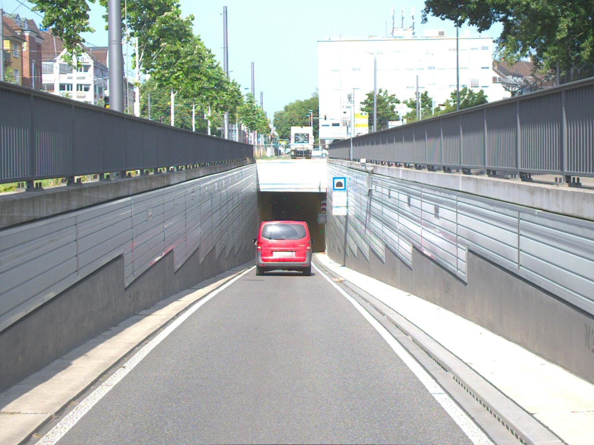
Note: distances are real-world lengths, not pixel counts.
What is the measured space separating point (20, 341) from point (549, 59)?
33.2 m

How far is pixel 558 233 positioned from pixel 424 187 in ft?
42.8

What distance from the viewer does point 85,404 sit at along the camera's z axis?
398 inches

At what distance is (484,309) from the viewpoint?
1724 centimetres

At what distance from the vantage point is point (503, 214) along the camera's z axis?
15873mm

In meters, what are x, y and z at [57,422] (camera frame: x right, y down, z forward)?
(-1.70, 1.41, 9.03)

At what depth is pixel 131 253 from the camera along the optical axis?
57.5ft

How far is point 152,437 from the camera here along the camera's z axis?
8561 millimetres

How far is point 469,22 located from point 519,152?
39.1 meters

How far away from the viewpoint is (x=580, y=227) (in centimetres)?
1149

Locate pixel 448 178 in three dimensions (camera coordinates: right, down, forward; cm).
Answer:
(261, -76, 2187)

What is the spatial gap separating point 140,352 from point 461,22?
42.2 m

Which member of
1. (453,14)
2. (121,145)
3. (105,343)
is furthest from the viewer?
(453,14)

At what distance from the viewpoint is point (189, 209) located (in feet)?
89.0

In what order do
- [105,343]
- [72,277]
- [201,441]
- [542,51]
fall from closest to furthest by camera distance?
[201,441] < [72,277] < [105,343] < [542,51]

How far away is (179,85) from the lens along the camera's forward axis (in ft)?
143

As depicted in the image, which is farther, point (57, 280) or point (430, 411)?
point (57, 280)

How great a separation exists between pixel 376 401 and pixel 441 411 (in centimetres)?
67

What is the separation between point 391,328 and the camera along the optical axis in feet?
58.3

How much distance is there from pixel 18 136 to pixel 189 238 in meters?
15.3

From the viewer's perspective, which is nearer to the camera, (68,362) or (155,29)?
(68,362)

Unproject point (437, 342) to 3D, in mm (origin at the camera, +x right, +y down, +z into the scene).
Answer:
(1711, 1452, 15450)
